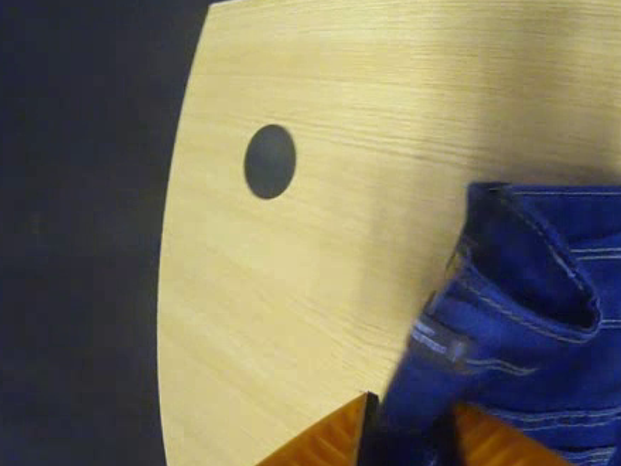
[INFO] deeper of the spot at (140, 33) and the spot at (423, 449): The spot at (140, 33).
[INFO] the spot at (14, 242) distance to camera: 12.7 inches.
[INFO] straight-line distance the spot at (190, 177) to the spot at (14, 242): 7.2 inches.
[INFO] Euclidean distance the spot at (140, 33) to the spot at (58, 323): 12.1 inches.
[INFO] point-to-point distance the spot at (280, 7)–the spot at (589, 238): 12.4 inches.
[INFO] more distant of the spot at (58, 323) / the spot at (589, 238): The spot at (58, 323).
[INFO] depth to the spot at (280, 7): 13.3 inches.
